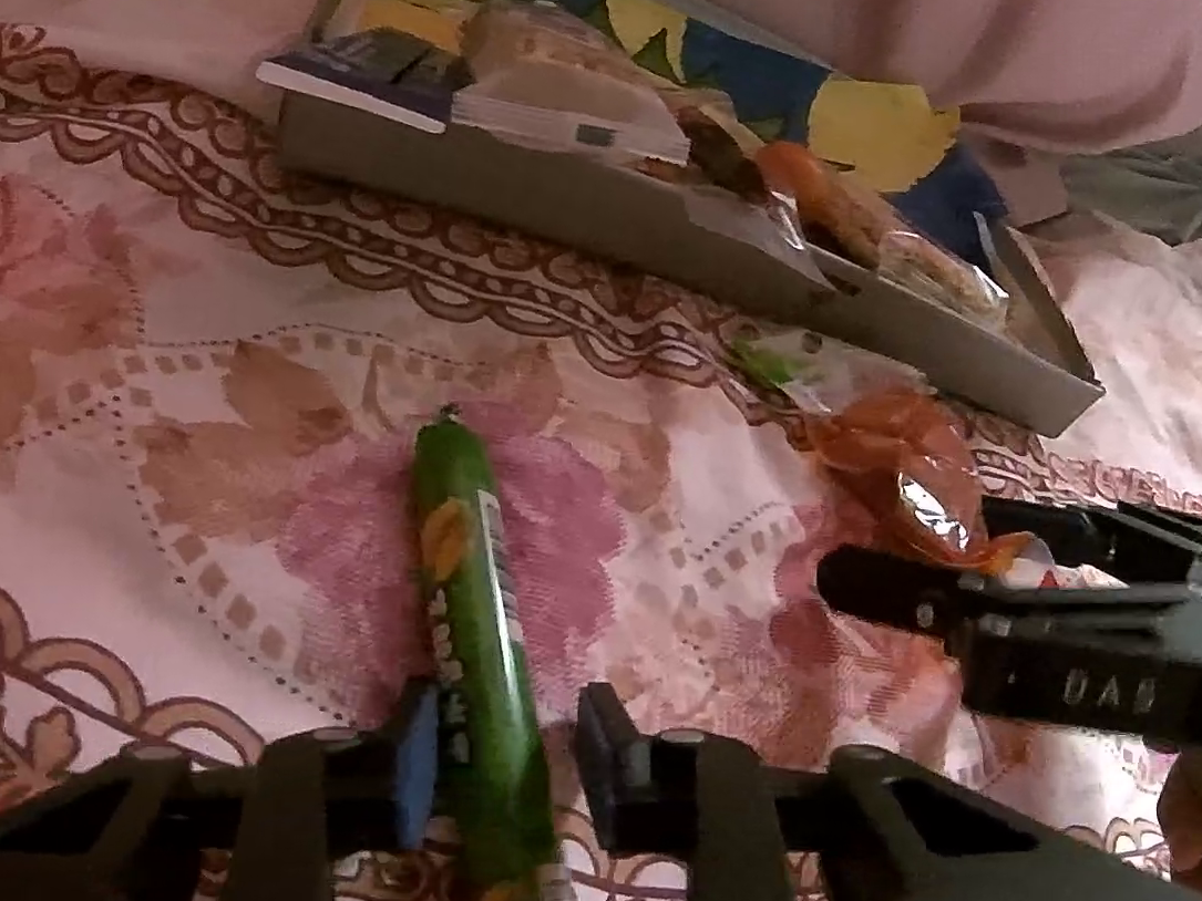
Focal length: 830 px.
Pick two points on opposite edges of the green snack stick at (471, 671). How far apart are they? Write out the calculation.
Physical size ~ 1.6 cm
Edge pixels: (440, 678), (525, 661)
Apparent size = sqrt((525 - 440)**2 + (678 - 661)**2) = 87 px
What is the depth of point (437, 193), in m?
0.246
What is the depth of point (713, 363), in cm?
24.9
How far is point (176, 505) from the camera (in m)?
0.162
